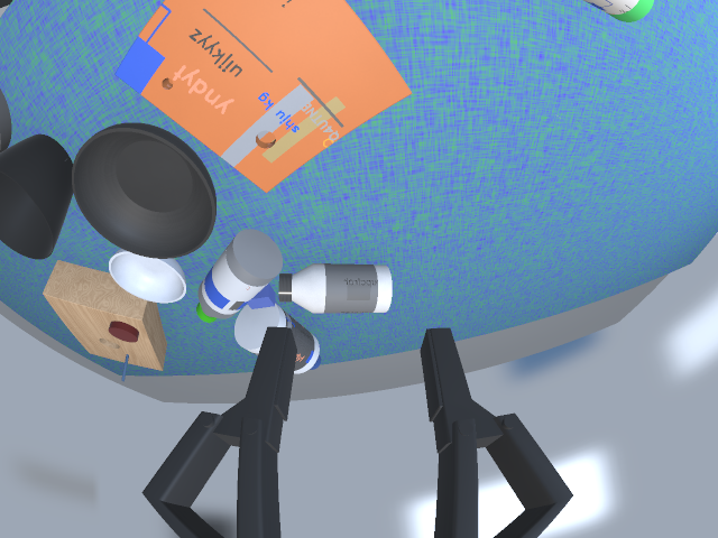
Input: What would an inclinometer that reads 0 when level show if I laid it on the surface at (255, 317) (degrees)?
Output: ~90°
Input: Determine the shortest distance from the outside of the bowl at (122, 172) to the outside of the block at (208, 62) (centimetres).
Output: ~4 cm
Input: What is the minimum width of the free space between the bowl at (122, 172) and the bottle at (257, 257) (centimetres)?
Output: ~2 cm
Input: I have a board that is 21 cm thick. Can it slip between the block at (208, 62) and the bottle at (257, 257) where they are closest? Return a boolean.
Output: false
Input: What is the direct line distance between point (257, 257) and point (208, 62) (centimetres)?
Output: ~18 cm
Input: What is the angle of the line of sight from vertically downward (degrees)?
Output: ~54°
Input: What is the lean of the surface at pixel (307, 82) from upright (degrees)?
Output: ~90°
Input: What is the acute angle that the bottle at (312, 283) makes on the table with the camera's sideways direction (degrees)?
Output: ~11°
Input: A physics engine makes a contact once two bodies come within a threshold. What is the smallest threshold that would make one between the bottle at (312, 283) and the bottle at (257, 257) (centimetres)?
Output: ~1 cm
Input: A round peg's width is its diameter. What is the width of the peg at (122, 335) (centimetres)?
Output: ~4 cm
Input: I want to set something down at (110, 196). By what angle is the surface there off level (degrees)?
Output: ~36°
